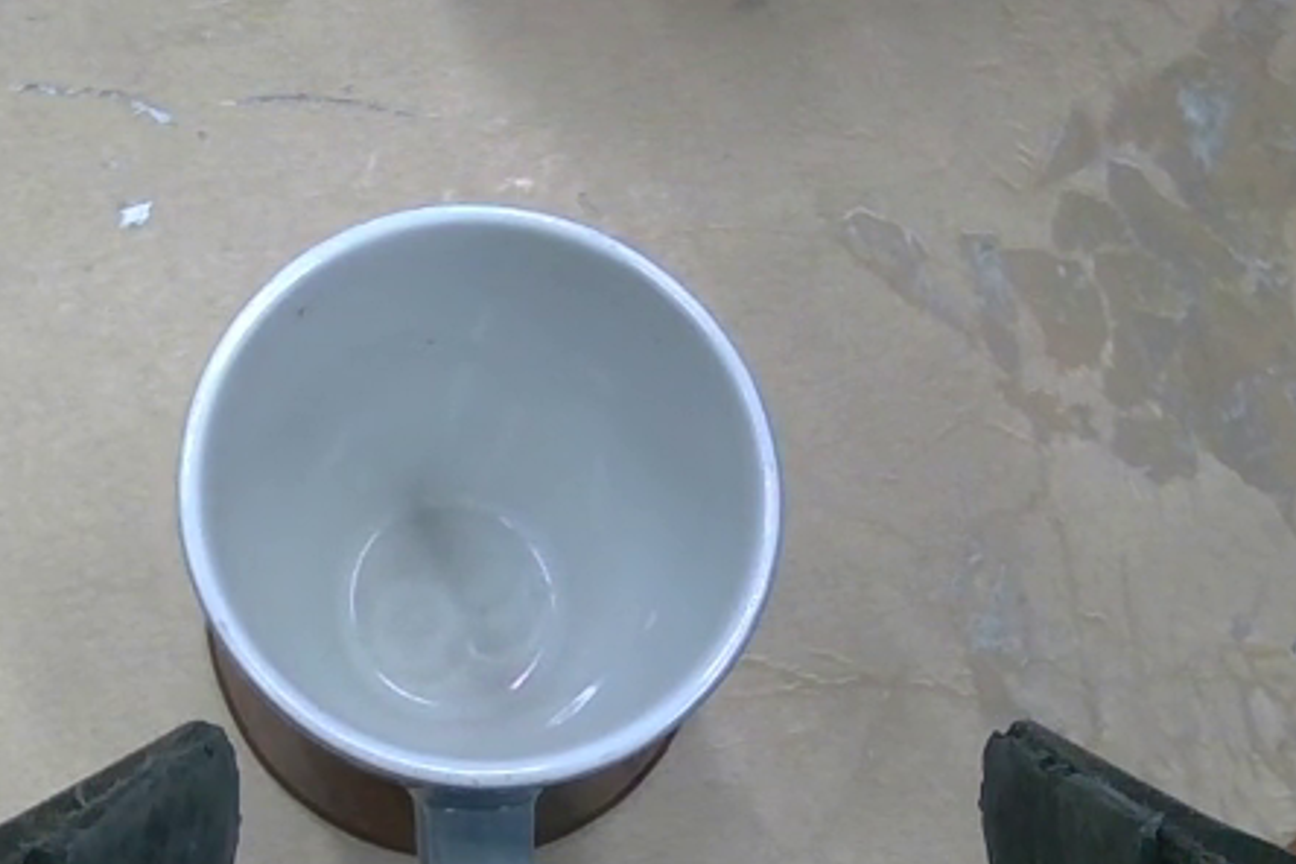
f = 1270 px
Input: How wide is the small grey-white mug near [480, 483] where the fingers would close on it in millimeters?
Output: 63
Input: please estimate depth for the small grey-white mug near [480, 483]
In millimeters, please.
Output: 224
